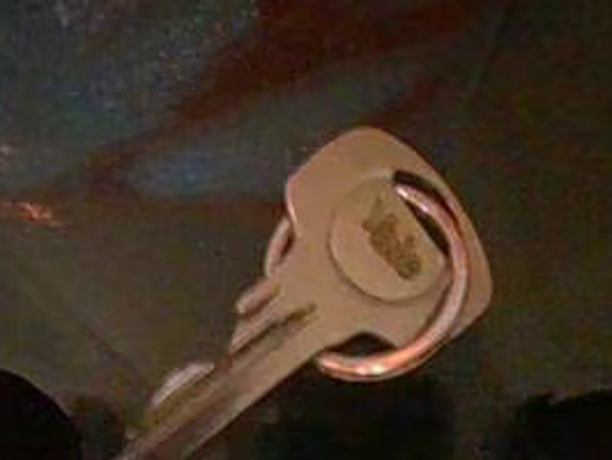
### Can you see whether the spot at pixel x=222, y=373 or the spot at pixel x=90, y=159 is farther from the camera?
the spot at pixel x=90, y=159

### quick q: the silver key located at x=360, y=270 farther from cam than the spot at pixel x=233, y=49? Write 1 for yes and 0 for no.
0

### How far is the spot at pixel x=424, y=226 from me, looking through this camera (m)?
0.109 m

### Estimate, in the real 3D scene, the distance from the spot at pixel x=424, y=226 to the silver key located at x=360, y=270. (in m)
0.010 m

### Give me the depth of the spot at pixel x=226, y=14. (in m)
0.126 m

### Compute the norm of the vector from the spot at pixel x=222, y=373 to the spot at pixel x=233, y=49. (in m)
0.045 m

